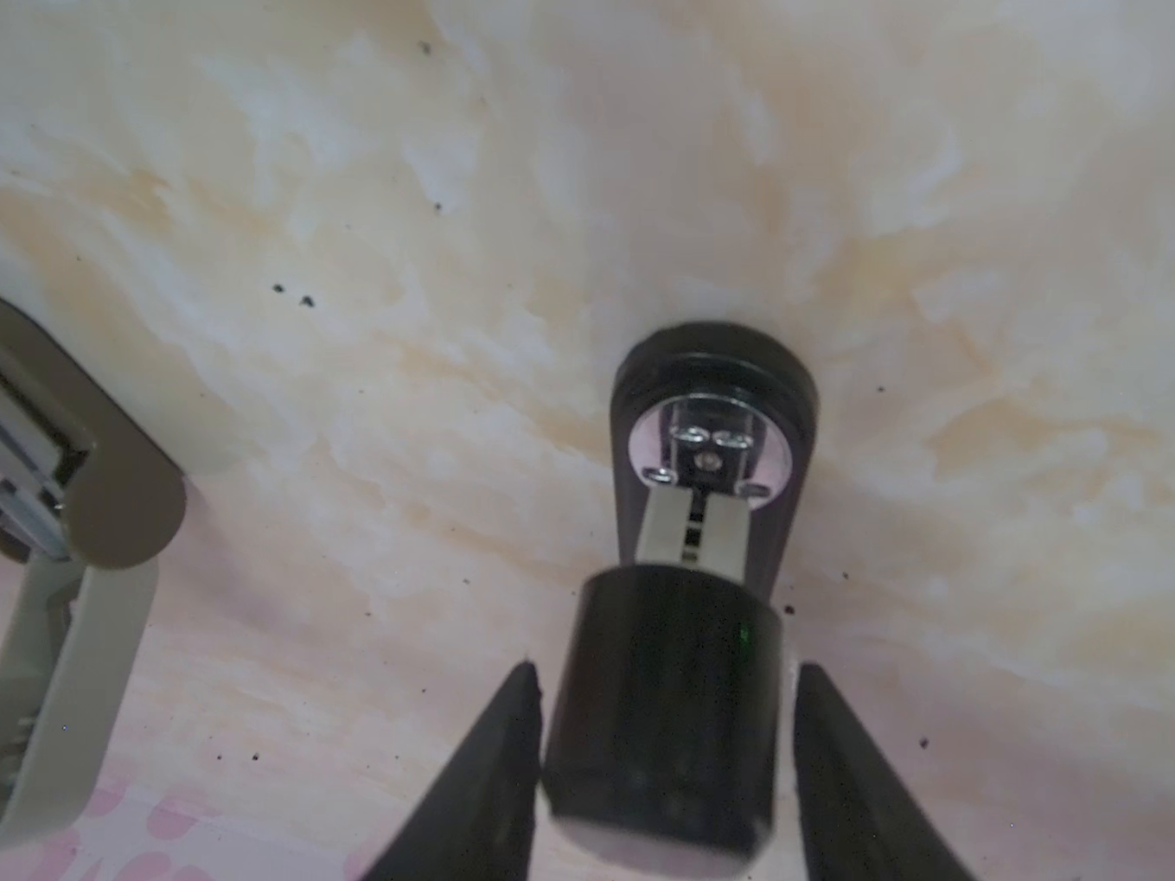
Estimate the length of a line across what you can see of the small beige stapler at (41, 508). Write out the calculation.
Real size: about 10.5 cm
Opposite edges: (12, 307), (84, 807)
Size in the image = sqrt((84 - 12)^2 + (807 - 307)^2) = 505 px
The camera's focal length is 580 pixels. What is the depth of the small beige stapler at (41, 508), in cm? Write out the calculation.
Distance from the camera = focal length * real size / size in the image = 580 * 10.5 / 505 = 12.1 cm
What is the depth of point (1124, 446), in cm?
9.8
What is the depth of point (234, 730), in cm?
29.4
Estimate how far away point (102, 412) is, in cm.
13.5
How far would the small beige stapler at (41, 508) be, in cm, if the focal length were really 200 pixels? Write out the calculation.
Distance from the camera = focal length * real size / size in the image = 200 * 10.5 / 505 = 4.2 cm
